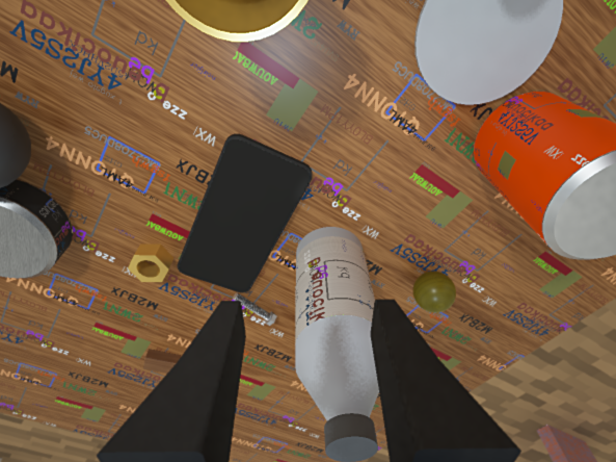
Of the surface at [102, 322] and the can at [565, 173], which is a longer way from the camera?
the surface at [102, 322]
The bolt at [256, 309] vs the coaster at [485, 35], which is nearer the lens?
the coaster
please estimate depth for the ball at [434, 291]
343 mm
Next, the distance between the coaster at [485, 35] and the nut at [148, 268].
334 mm
What distance is the phone at [243, 213] from the camera at?
319 mm
What's the distance to the surface at [46, 439] from the camera position?
1951 mm
